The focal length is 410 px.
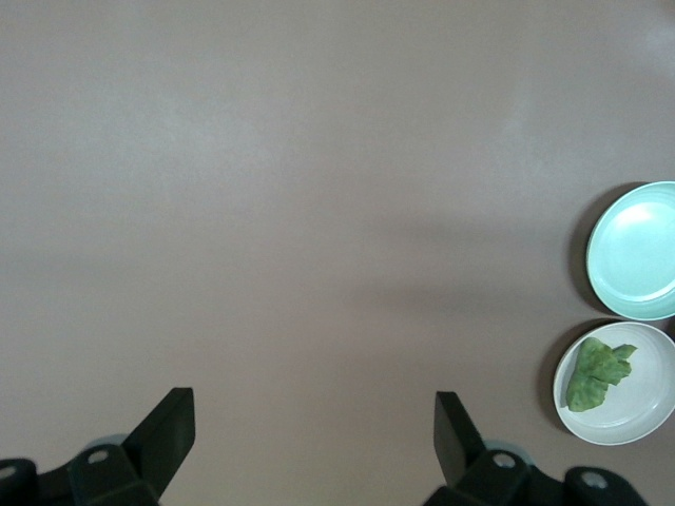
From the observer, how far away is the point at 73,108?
527 mm

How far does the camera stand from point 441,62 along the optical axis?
1.757ft

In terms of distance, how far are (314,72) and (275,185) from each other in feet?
0.509

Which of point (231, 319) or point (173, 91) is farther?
point (231, 319)

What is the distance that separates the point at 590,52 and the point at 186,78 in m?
0.535

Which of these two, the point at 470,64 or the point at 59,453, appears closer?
the point at 470,64

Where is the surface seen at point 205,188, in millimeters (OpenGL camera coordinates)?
(-184, 94, -553)

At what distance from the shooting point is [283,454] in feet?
2.067

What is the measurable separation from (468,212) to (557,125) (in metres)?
0.167

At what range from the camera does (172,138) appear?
53.9cm

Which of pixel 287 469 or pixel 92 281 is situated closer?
pixel 92 281

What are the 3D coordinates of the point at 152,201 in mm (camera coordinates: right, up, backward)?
(-256, 76, -553)

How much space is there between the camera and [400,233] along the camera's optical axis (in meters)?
0.574

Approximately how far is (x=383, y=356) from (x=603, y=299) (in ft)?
1.065

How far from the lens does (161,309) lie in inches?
22.87

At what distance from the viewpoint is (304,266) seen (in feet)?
1.894

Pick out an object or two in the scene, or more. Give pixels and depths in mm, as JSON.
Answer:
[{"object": "lettuce", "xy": [600, 374], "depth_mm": 588}, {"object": "beige plate", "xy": [644, 409], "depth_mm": 627}]

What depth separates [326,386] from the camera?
0.612 m
